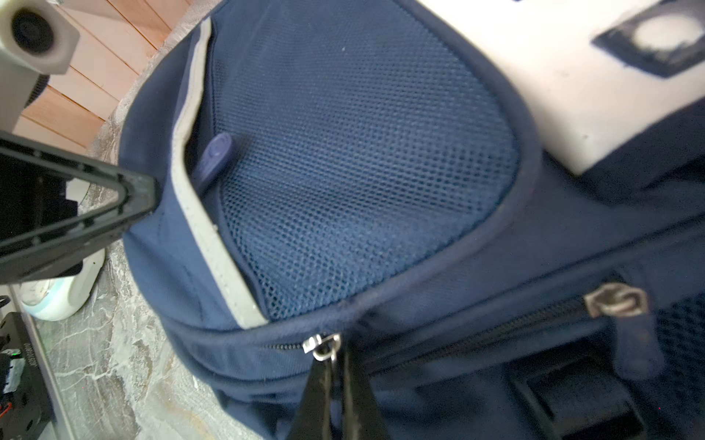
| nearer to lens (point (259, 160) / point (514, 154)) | point (514, 154) |
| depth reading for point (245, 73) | 13.6 cm |
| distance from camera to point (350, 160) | 8.6 cm |
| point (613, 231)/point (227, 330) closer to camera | point (613, 231) |
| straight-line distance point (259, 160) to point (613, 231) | 12.1 cm |
